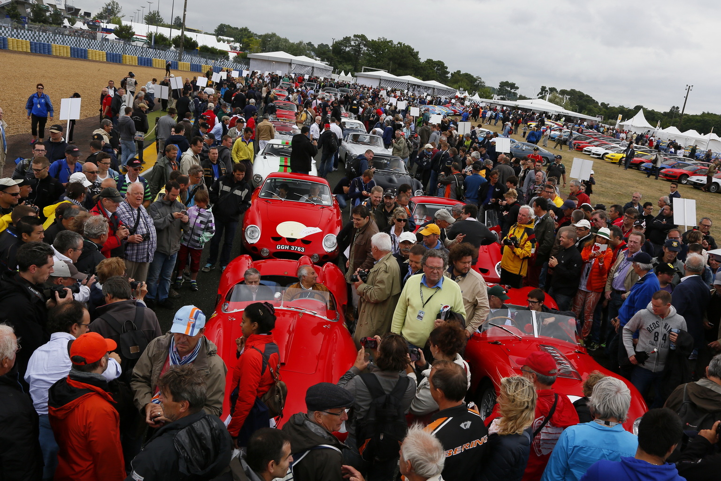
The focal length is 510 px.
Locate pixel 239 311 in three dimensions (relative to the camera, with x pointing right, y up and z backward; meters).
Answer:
(-1.33, -0.78, -5.60)

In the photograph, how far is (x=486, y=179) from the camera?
13.3 m

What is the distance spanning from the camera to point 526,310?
630 cm

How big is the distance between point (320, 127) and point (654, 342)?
1737cm

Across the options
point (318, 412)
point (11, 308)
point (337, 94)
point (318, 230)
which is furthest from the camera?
point (337, 94)

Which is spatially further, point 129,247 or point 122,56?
point 122,56

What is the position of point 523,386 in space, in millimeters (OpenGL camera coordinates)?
(1050, -941, -3303)

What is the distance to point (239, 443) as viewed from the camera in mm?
3869

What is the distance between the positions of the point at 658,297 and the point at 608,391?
2706 mm

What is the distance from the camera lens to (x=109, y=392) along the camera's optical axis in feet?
11.3

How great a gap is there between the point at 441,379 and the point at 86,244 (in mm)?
4144

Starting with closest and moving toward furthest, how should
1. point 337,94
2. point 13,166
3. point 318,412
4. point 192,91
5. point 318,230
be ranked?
point 318,412
point 318,230
point 13,166
point 192,91
point 337,94

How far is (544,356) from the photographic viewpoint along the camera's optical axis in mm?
3852

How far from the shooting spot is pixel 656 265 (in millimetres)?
7355

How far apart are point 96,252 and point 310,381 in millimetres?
2719

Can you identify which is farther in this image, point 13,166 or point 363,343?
point 13,166

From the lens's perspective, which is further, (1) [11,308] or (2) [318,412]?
(1) [11,308]

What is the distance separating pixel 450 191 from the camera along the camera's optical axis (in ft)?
42.2

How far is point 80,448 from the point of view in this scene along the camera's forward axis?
3.27 meters

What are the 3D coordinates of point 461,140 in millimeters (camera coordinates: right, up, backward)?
(4015, 3977, -20297)

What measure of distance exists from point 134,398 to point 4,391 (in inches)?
36.2

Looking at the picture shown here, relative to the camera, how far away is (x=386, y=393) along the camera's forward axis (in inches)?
138

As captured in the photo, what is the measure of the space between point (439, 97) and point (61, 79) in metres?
38.9
